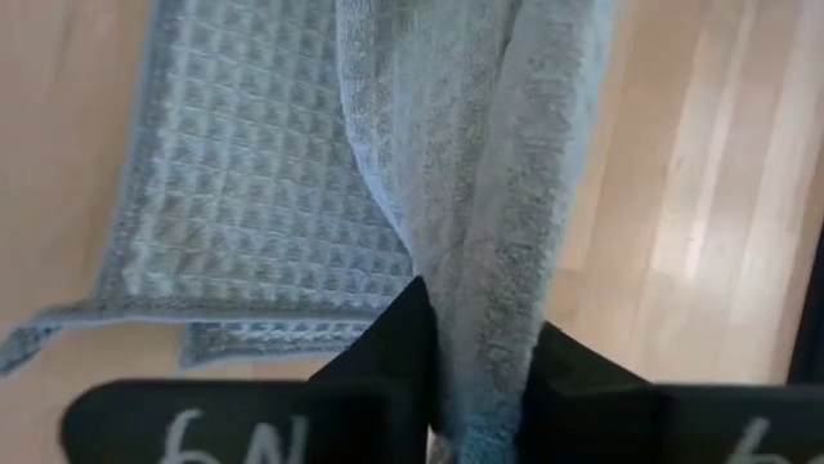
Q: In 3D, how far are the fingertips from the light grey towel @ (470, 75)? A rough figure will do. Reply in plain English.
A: 6 cm.
